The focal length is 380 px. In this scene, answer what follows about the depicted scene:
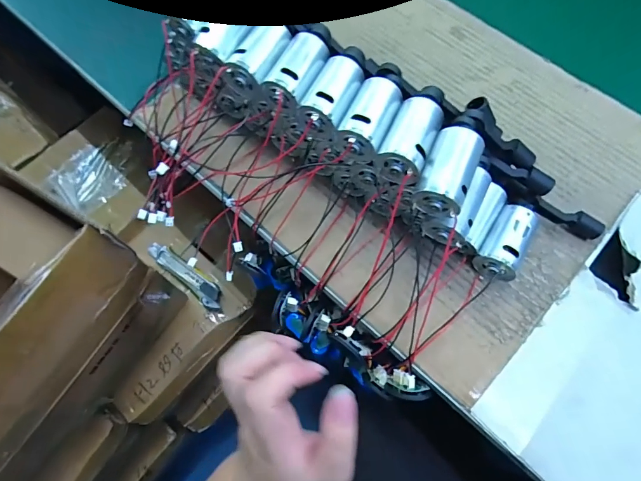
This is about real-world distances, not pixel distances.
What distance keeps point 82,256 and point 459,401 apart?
35.3 centimetres

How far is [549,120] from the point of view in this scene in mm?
394

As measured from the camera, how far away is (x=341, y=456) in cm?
23.5

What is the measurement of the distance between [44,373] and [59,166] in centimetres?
43.3

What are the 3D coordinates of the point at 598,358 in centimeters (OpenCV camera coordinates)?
(22.9, 9.8, 31.0)

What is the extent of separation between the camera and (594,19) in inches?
25.24

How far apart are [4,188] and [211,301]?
29.2cm

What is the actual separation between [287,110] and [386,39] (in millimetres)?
203

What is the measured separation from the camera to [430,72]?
0.412 metres

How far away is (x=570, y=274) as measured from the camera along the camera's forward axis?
33.1cm

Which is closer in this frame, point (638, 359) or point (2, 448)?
point (638, 359)

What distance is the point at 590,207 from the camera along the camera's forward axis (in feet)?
1.167

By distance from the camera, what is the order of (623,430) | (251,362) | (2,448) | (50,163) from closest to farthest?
(251,362), (623,430), (2,448), (50,163)

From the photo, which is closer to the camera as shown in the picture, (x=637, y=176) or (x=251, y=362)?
(x=251, y=362)

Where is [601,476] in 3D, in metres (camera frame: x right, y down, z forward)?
(0.211, 0.177, 0.281)

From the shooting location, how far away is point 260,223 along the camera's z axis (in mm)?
346

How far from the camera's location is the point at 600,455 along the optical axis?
28.6 cm

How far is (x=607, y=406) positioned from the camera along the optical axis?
11.81 inches

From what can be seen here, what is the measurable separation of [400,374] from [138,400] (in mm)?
415

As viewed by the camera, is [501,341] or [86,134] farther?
[86,134]

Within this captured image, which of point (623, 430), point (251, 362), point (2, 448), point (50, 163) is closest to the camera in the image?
point (251, 362)

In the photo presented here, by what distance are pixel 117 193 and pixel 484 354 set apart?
0.607 metres

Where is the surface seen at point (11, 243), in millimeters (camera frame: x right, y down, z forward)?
(-364, 3, 443)
